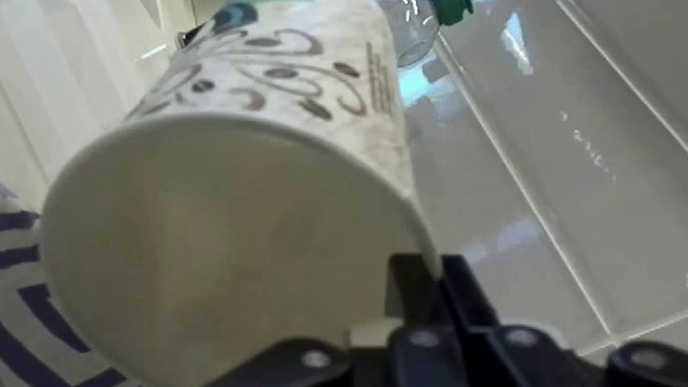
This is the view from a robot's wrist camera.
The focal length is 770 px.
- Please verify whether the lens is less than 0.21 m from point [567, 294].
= no
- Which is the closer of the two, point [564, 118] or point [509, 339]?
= point [509, 339]
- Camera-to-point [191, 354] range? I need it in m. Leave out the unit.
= 0.182
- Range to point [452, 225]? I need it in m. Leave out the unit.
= 0.530
